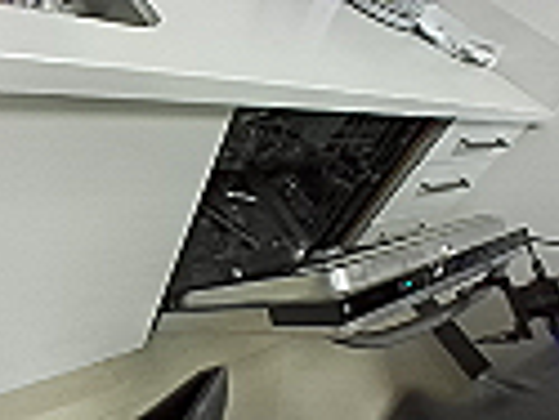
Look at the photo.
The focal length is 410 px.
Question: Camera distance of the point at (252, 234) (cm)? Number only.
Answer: 123

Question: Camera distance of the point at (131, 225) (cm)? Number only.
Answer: 71

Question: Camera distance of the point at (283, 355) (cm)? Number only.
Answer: 138

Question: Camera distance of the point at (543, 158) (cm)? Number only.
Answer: 127

